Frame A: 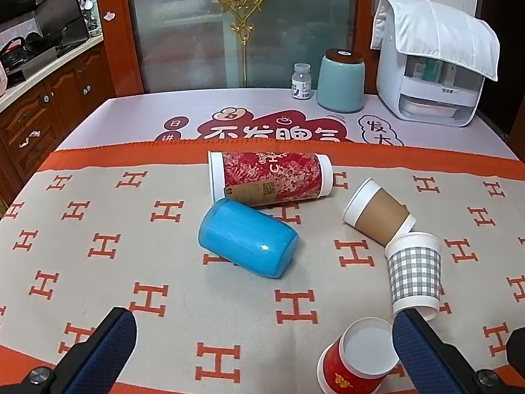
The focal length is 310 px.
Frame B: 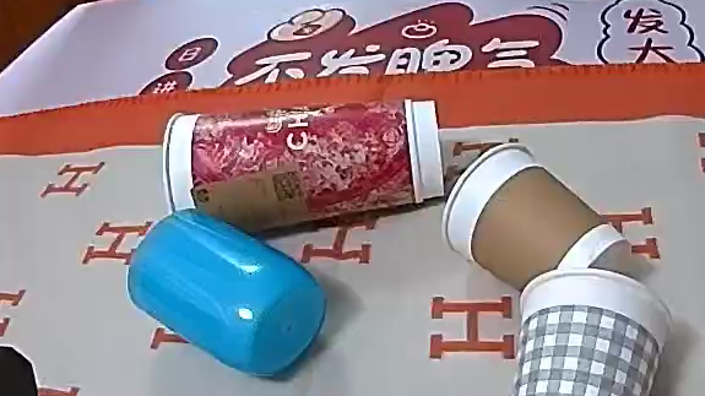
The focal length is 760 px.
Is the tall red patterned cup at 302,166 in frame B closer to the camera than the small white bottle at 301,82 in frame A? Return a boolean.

true

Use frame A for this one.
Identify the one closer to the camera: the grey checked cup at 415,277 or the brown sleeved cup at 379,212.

the grey checked cup

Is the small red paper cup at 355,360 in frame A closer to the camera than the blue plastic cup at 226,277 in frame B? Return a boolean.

true

